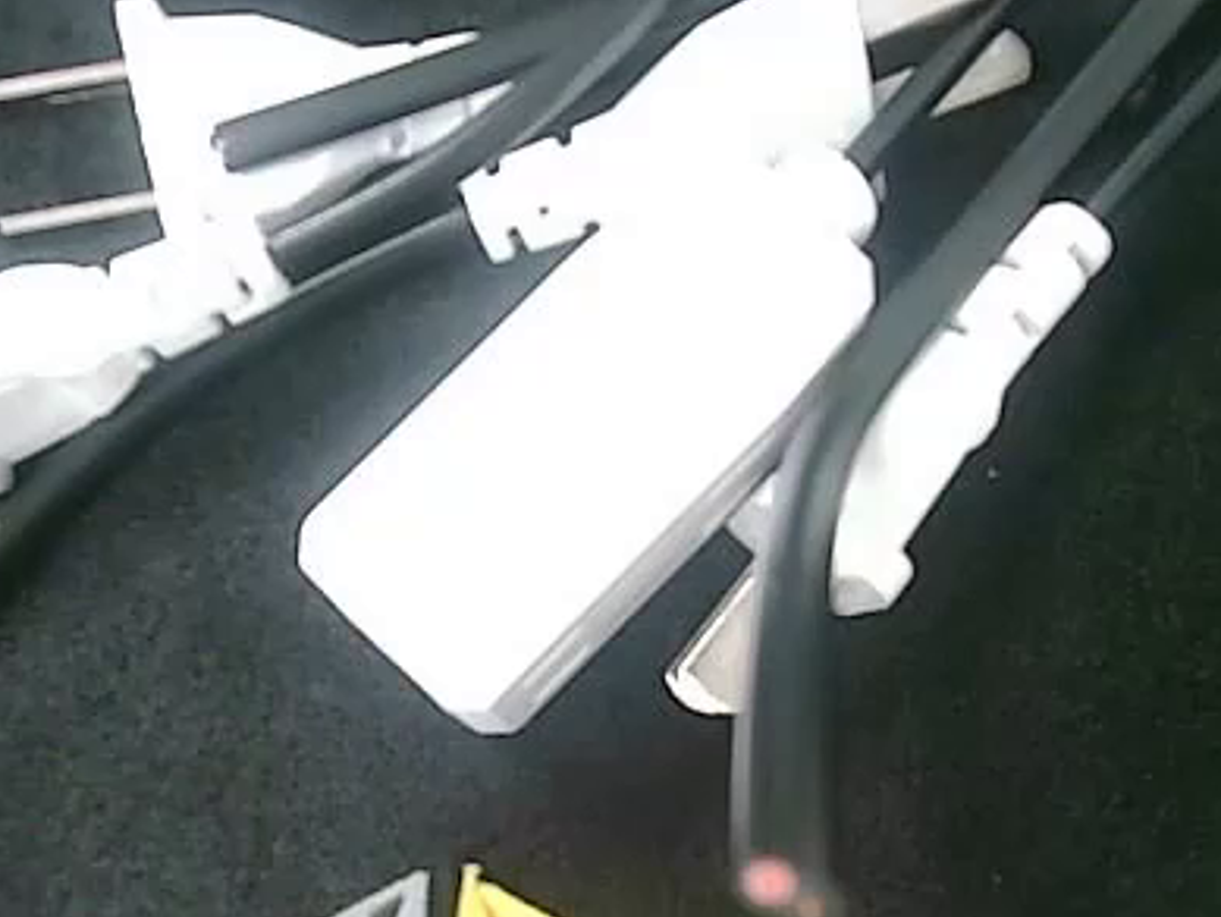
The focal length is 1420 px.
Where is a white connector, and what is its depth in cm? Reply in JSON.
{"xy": [770, 80], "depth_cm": 12.4}
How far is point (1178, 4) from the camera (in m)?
0.13
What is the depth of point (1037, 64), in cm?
14.1
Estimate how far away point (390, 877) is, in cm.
13.7
